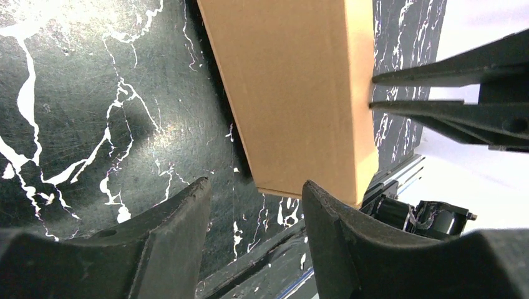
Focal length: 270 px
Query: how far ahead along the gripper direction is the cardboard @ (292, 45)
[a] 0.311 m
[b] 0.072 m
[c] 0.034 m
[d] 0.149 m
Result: [b]
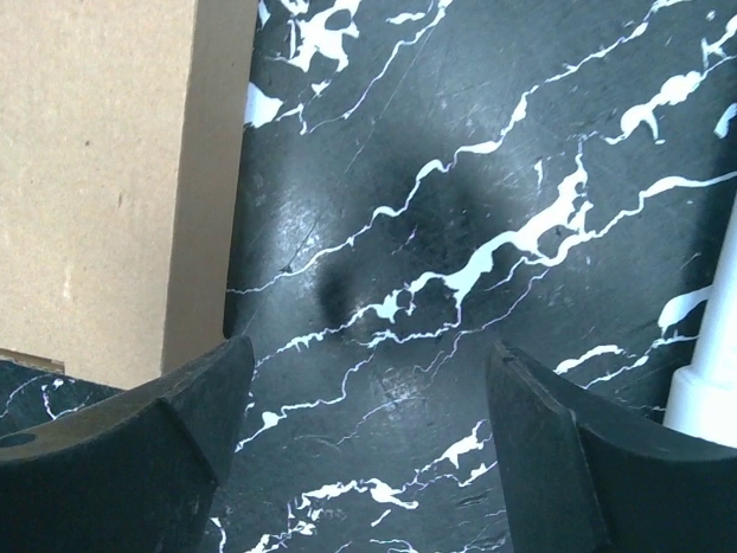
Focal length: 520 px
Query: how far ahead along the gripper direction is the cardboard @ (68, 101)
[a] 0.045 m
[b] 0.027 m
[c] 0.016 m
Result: [a]
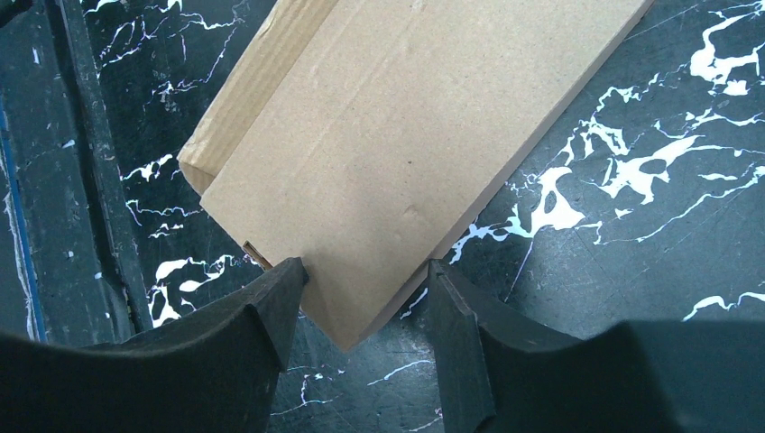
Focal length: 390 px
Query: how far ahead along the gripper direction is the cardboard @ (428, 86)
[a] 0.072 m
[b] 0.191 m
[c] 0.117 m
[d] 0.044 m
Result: [d]
